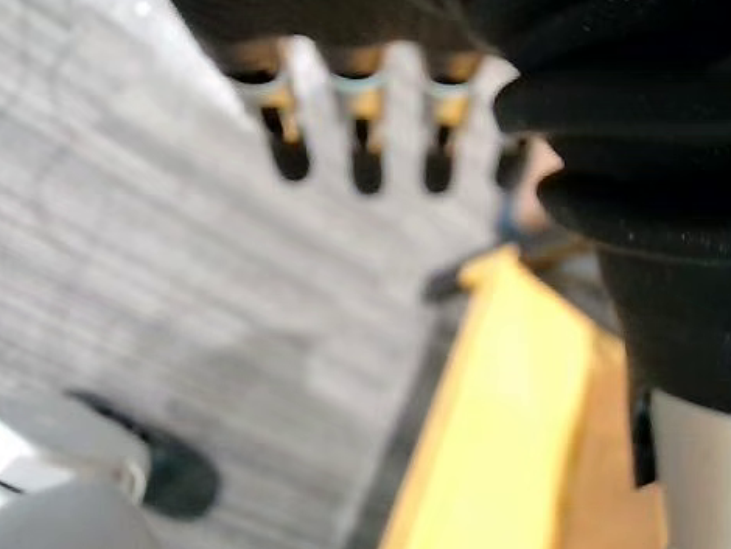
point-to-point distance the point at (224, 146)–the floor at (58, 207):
20.9 cm
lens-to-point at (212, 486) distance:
53.9 cm
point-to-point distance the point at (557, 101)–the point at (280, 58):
7.7 cm
